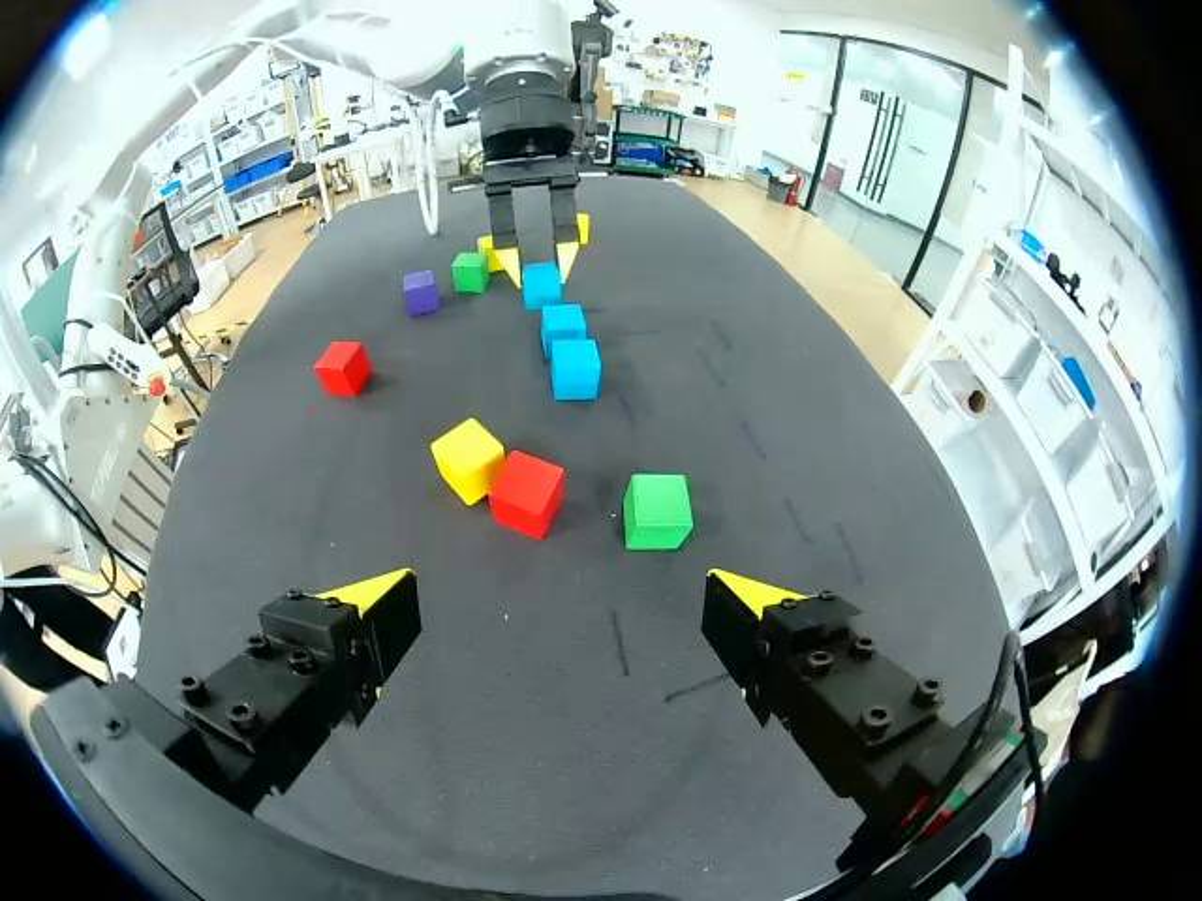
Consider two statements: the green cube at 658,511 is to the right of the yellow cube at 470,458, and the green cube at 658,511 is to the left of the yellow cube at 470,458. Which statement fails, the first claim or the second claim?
the second claim

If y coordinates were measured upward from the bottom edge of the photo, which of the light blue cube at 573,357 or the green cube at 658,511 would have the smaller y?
the green cube

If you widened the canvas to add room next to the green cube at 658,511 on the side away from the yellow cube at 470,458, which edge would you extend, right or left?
right

